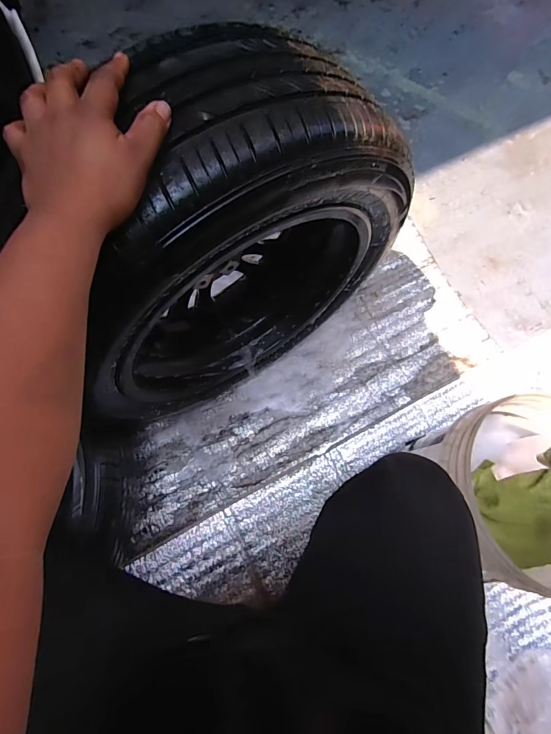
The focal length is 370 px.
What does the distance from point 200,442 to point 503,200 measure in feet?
4.281

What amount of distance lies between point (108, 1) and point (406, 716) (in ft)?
7.555

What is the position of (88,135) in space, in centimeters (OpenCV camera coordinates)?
(-14.2, -17.6, 27.9)

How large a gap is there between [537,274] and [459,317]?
0.341 meters

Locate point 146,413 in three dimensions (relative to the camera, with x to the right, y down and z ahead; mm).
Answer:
(-245, 87, 696)

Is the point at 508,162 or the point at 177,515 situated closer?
the point at 177,515

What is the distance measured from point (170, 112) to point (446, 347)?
0.933 meters

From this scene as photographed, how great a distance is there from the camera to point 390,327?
104.8 centimetres

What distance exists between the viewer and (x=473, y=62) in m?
1.554

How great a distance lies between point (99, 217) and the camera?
0.284 m

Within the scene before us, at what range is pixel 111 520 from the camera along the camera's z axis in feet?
2.130

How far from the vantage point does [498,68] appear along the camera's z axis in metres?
1.549

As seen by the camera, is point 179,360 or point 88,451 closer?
point 88,451

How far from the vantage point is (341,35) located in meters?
1.586

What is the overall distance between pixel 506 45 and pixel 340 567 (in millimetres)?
2214

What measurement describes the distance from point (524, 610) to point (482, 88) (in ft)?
6.015

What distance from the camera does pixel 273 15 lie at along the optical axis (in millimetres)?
1555

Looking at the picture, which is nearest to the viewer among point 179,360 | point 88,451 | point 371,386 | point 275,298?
point 88,451

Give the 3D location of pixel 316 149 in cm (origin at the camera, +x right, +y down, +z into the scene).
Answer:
(4.0, -21.2, 35.7)

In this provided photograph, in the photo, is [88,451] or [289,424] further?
[289,424]

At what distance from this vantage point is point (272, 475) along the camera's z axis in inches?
34.50

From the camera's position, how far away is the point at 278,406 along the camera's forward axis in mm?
939

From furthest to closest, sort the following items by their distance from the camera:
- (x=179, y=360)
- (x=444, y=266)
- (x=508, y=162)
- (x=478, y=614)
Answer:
(x=508, y=162)
(x=444, y=266)
(x=179, y=360)
(x=478, y=614)
